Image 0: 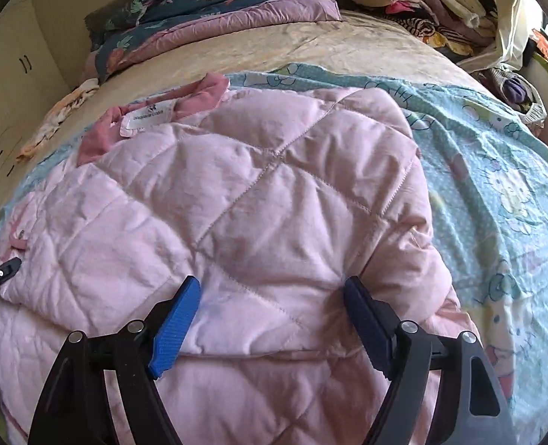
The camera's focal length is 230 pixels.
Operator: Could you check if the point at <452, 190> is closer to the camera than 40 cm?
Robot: yes
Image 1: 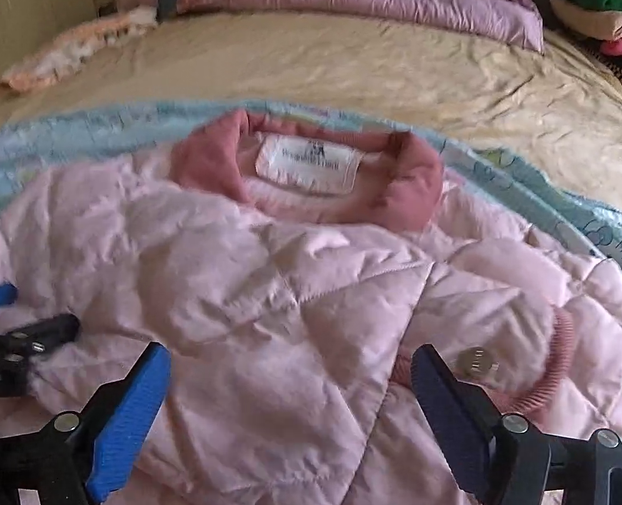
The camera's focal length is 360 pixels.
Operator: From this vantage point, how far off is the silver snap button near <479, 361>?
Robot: 15.3 cm
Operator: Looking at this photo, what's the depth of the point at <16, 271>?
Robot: 19.6 cm
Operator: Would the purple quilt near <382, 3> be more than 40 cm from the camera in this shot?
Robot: yes
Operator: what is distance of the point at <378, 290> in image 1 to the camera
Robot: 17.7 cm
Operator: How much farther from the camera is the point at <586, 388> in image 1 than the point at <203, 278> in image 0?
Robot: 4.6 cm
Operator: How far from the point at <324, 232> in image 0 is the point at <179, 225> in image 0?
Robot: 7.6 cm
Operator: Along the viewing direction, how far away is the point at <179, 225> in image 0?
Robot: 11.8 cm
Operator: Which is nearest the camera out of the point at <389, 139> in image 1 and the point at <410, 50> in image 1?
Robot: the point at <389, 139> in image 1
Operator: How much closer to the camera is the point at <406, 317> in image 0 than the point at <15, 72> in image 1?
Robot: 60.2 cm
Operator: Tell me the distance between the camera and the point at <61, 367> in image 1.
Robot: 13.8 cm
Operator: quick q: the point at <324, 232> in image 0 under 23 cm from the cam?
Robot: yes
